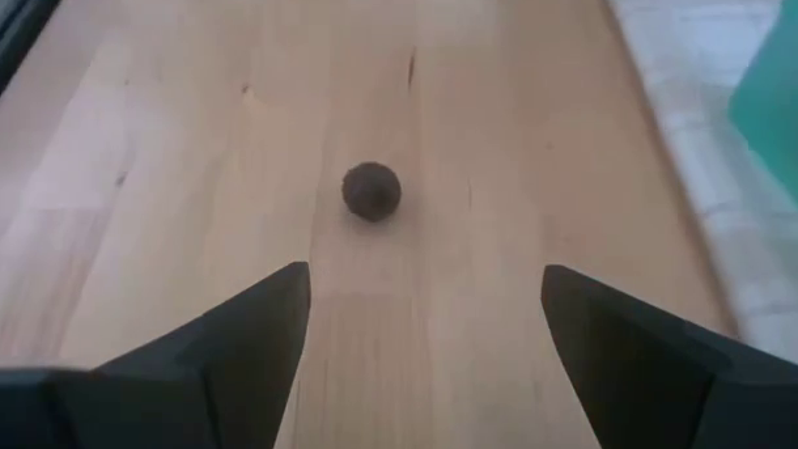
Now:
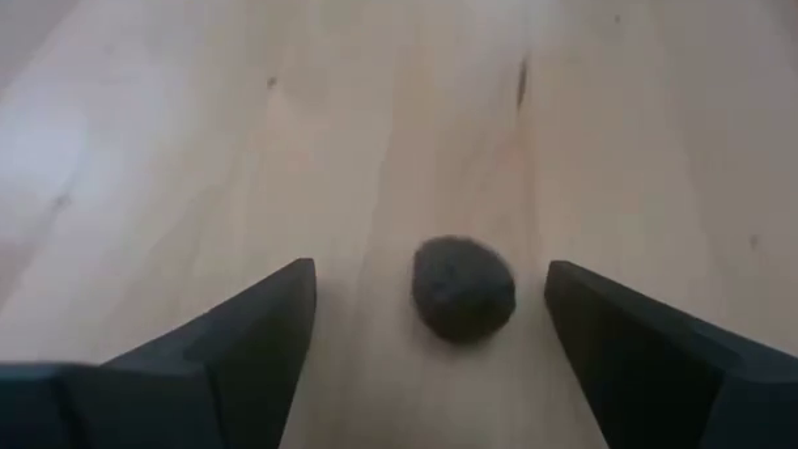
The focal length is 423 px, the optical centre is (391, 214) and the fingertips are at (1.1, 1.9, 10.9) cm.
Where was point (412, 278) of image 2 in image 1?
[343, 191]
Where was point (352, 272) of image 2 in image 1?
[311, 196]
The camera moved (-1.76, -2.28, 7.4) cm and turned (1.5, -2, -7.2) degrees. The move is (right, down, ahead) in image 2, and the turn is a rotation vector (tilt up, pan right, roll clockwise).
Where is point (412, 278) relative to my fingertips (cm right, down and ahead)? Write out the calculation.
Same point in image 1: (343, 191)
Lens distortion: small
Without the rotation = (343, 191) rotated by (-1.5, 2, 7.2) degrees = (360, 197)
Disparity in y = 197 - 278 = -81 px
Pixels from centre = 197 - 214 = -17 px
Depth = (focal length · move down - pixels from centre · move ahead) / disparity = (423 · (-2.28) - (-17) · 7.4) / (-81) = (-964.44 - (-125.8)) / (-81) = -838.64 / (-81) = 10.4 cm
Right of the camera = (x - centre x) · depth / focal length = (412 - 391) · 10.4 / 423 = 0.5 cm
Down from the camera = (y - centre y) · depth / focal length = (278 - 214) · 10.4 / 423 = 1.6 cm
From the fingertips = (right, down, depth) - fingertips = (0.5, 1.6, 10.4) - (1.1, 1.9, 10.9) = (-0.6, -0.3, -0.5) cm
If I closed now, would that point be between the fingertips? yes
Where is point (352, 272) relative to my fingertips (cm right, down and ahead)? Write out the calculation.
Same point in image 1: (311, 196)
Lens distortion: small
Without the rotation = (311, 196) rotated by (-1.5, 2, 7.2) degrees = (328, 198)
Disparity in y = 198 - 272 = -74 px
Pixels from centre = 198 - 214 = -16 px
Depth = (focal length · move down - pixels from centre · move ahead) / disparity = (423 · (-2.28) - (-16) · 7.4) / (-74) = (-964.44 - (-118.4)) / (-74) = -846.04 / (-74) = 11.4 cm
Right of the camera = (x - centre x) · depth / focal length = (352 - 391) · 11.4 / 423 = -1.1 cm
Down from the camera = (y - centre y) · depth / focal length = (272 - 214) · 11.4 / 423 = 1.6 cm
From the fingertips = (right, down, depth) - fingertips = (-1.1, 1.6, 11.4) - (1.1, 1.9, 10.9) = (-2.2, -0.3, 0.5) cm
If I closed now, would that point be between the fingertips? maybe
